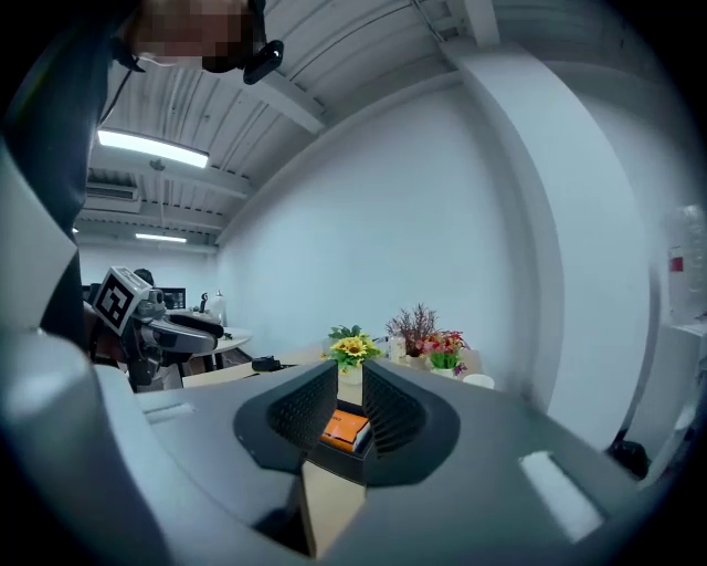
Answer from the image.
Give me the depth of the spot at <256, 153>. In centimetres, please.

about 176cm

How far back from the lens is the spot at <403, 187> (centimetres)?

about 99cm

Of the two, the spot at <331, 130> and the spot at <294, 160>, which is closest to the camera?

the spot at <331, 130>

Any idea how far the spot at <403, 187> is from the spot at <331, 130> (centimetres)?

about 101cm

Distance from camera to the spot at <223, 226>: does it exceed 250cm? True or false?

true

